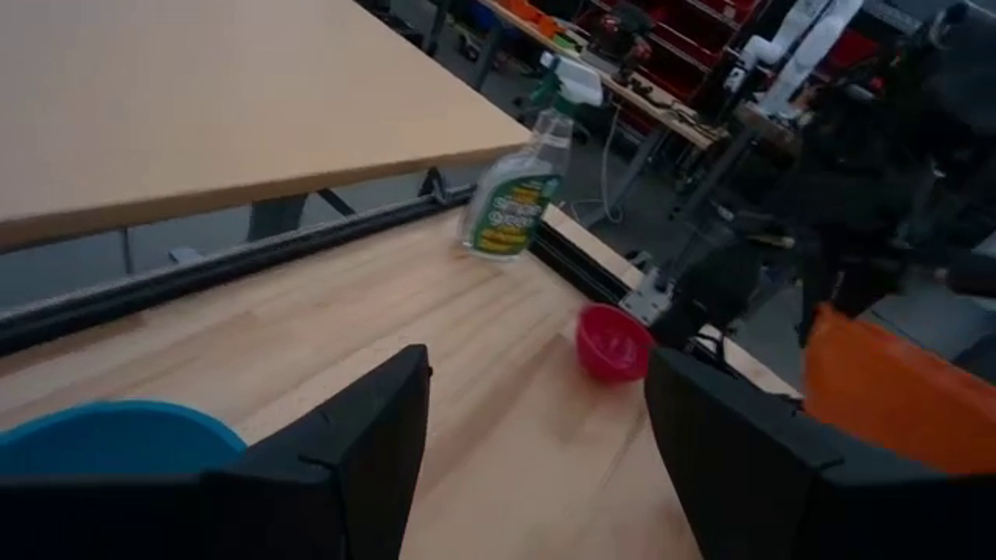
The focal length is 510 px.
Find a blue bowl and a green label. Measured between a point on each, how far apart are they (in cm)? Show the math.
Blue bowl: at (122, 436), depth ≈ 29.8 cm
Green label: at (509, 218), depth ≈ 67.3 cm
Offset across the image ≈ 29.7 cm
Depth offset = 67.3 − 29.8 = 37.5 cm
Distance = √(offset across the image² + depth offset²) = √(29.7² + 37.5²) = 47.8 cm
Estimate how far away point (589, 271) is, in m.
0.78
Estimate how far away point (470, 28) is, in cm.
364.4
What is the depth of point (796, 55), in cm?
238.5
